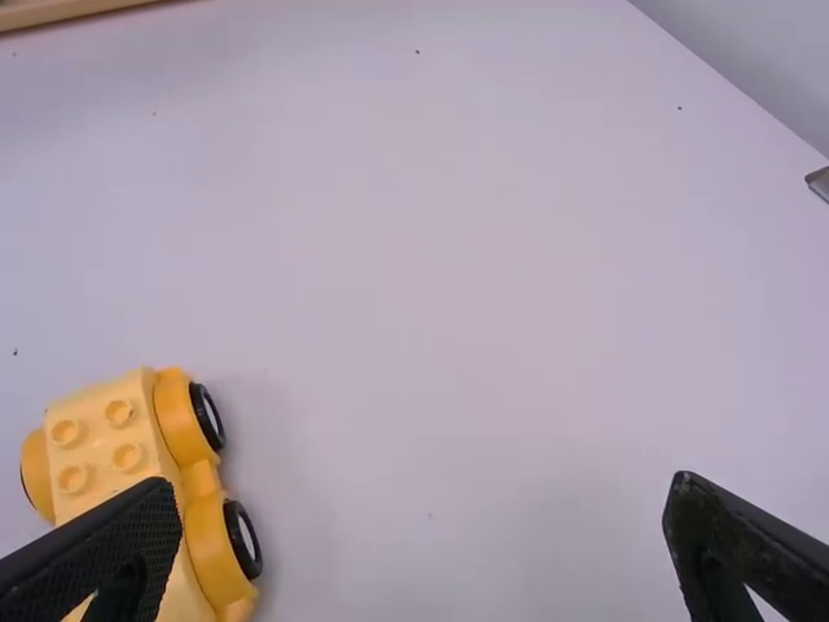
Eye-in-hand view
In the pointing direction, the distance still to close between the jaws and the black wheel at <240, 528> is 5.1 centimeters.
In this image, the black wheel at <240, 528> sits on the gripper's left.
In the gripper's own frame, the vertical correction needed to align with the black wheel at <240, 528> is 6.5 centimeters down.
